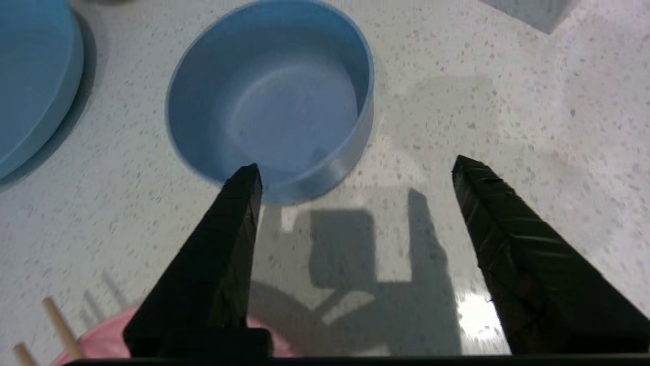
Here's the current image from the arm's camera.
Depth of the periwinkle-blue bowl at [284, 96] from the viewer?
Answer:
237 mm
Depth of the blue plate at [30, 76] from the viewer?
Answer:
311 mm
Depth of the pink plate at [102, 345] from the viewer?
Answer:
206 mm
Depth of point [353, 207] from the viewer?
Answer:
204 mm
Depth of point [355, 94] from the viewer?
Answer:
219 mm
